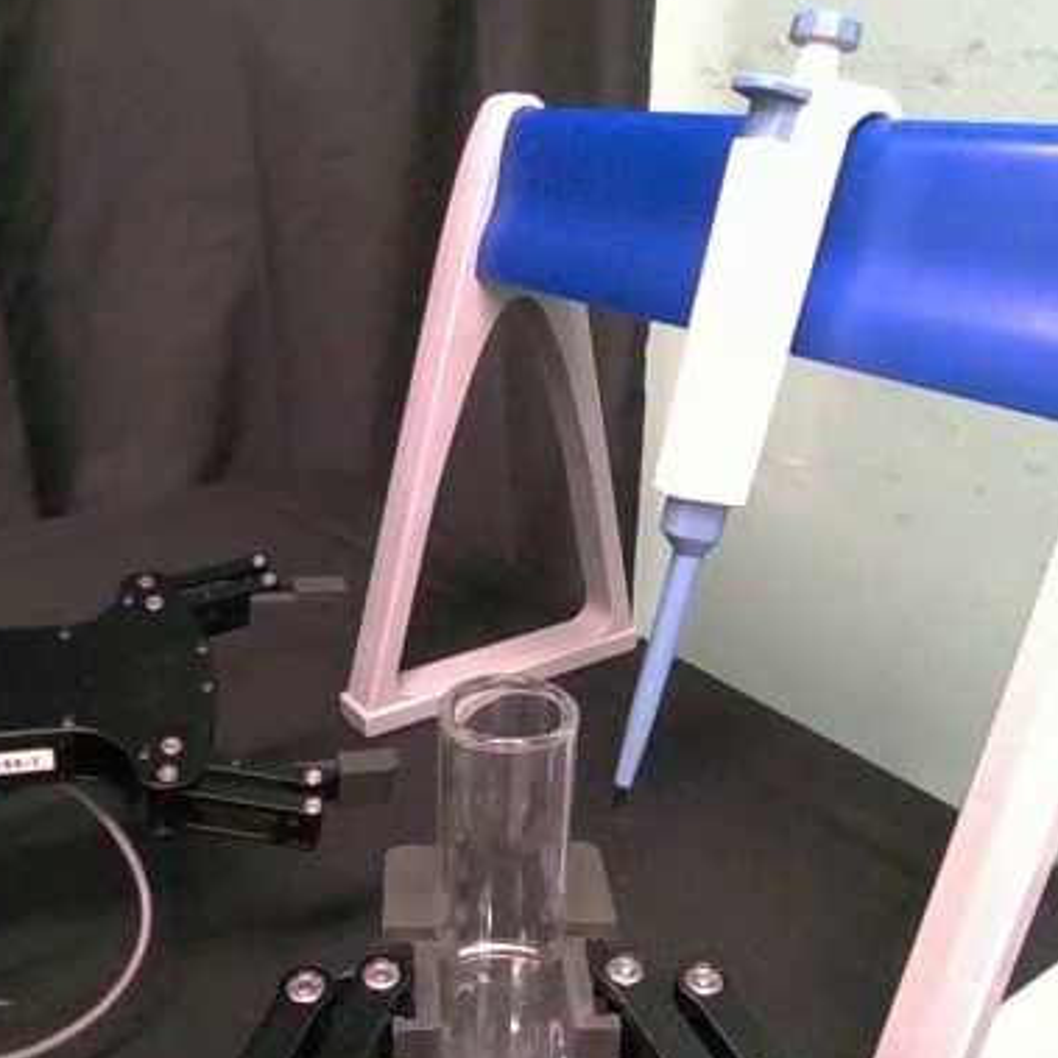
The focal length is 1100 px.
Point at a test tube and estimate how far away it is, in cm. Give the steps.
Location: (506, 760)
Edge pixels: (445, 889), (562, 889)
Size in pixels = 562 - 445 = 117 px
True size: about 1.5 cm
Depth = focal length * true size / size in pixels = 1100 * 1.5 / 117 = 14.1 cm
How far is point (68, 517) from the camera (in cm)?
75.6
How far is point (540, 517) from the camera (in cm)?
95.1
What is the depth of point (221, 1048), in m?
0.353
